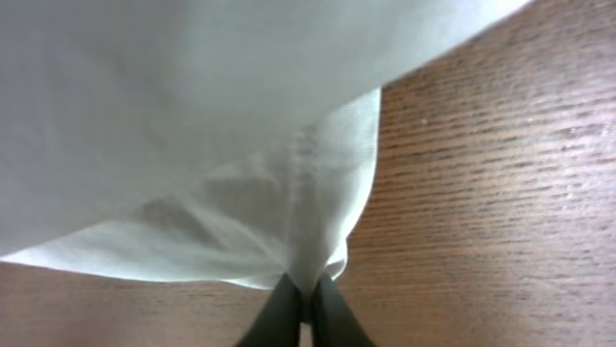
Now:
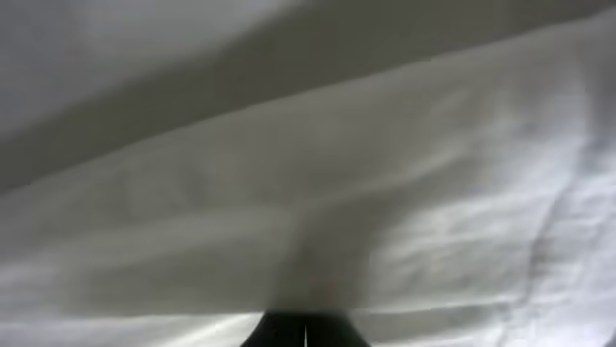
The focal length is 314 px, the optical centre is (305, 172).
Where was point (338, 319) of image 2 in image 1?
on the gripper
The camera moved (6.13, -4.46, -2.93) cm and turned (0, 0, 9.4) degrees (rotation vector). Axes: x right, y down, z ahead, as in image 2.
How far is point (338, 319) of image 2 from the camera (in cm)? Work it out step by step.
Same point in image 1: it moves with the camera, so can't triangulate
Depth ≈ 6.5 cm
